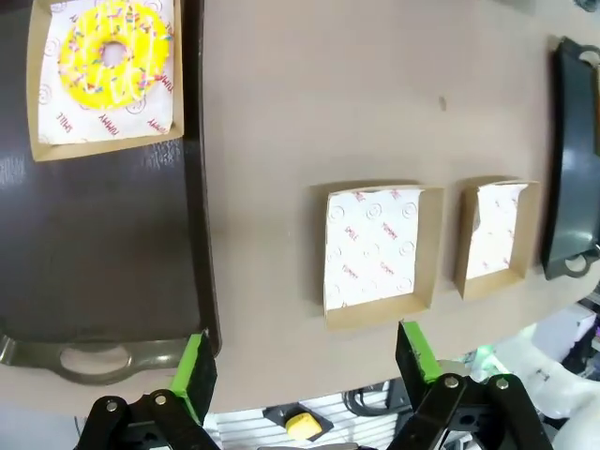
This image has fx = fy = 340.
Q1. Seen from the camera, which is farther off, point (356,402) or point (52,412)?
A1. point (356,402)

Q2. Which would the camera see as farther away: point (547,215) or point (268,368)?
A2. point (547,215)

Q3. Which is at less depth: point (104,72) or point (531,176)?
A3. point (104,72)

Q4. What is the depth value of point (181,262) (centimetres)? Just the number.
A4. 30.3

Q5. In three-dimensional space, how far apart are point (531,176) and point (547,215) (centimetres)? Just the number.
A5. 8.4

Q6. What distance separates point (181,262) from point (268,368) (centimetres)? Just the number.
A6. 16.1

